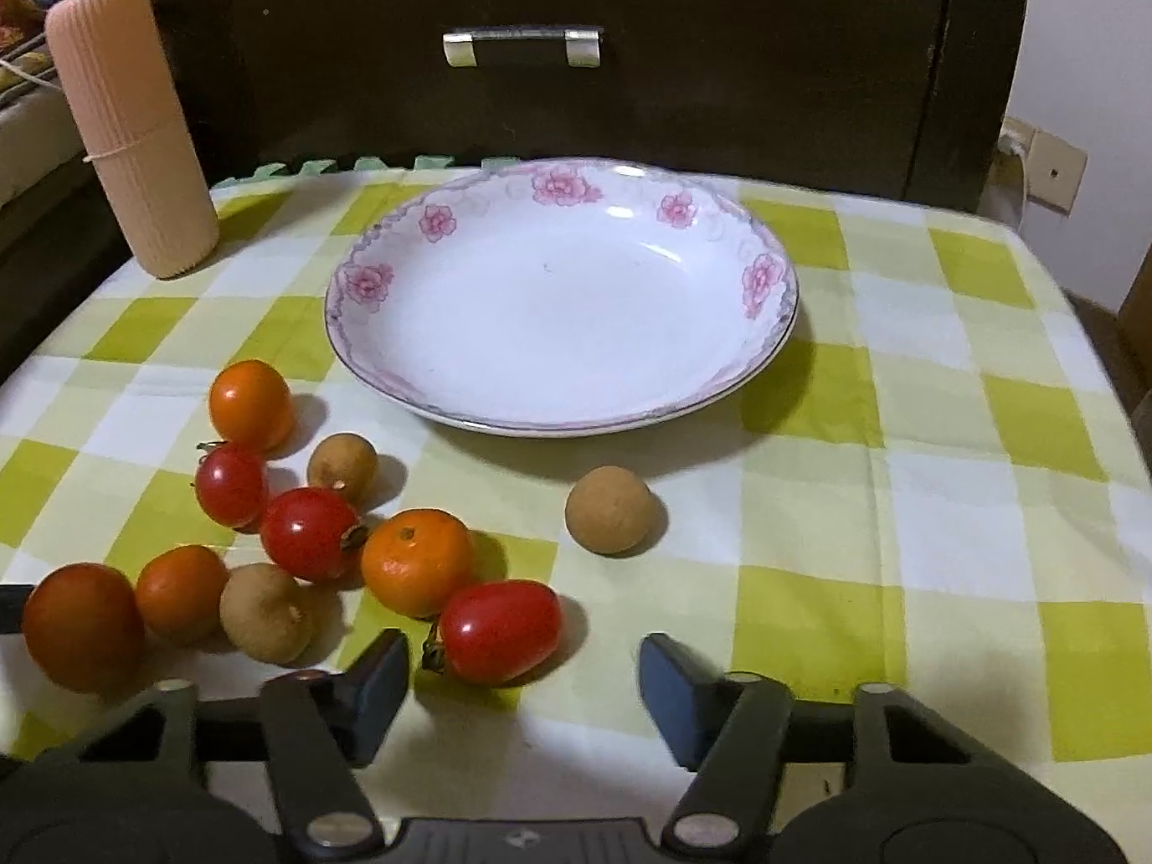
From the camera's view, compared with the red cherry tomato seen at [230, 475], is the metal handle right or left?
Answer: right
If the robot picked up the ribbed pink cylinder, would it need to carry it left or right to reach the metal handle?
Answer: right
If the small red tomato seen at [496, 630] were picked up and set down at the ribbed pink cylinder, which way would it have moved across the image: left or right?
Answer: left
So the gripper opens to 2 cm. Is the small red tomato seen at [496, 630] narrow enough for it?
Answer: nope
To get to the small red tomato seen at [496, 630], which way along the depth axis does the metal handle move, closer to the camera or farther from it?
Answer: closer
If someone slid the metal handle over to the small red tomato seen at [496, 630], would it travel up or down in the frame?
Answer: down
For the red cherry tomato seen at [230, 475] to reach the small red tomato seen at [496, 630], which vertical direction in the image does it need to move?
Answer: down
Which way does the ribbed pink cylinder have to go in the picture to reach the red cherry tomato seen at [230, 475]? Up or down?
Answer: down
